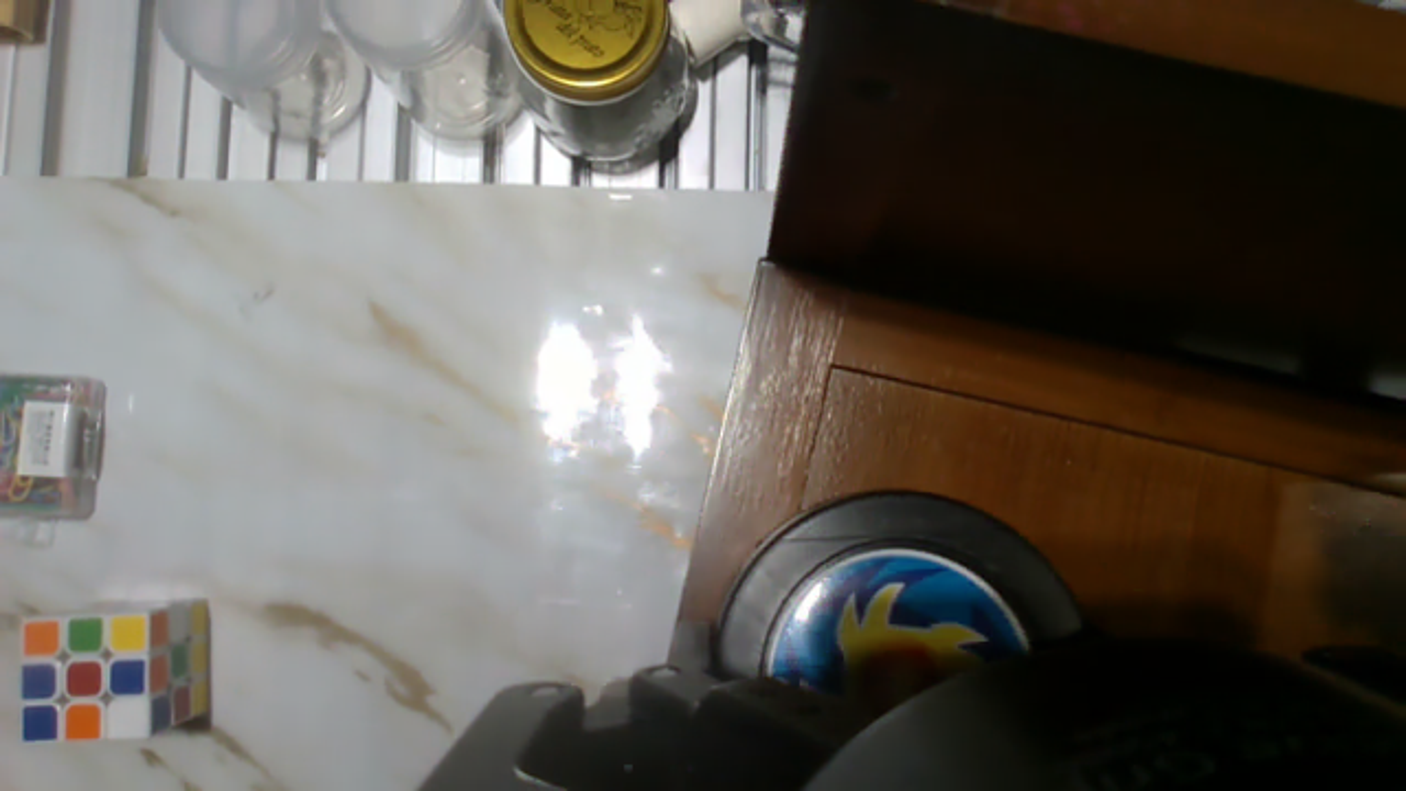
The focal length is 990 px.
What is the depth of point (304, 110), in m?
0.486
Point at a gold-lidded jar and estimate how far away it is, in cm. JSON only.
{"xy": [598, 47], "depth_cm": 42.5}
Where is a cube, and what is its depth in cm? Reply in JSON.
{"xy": [115, 662], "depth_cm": 43.5}
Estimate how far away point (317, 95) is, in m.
0.481
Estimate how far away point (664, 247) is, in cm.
51.0
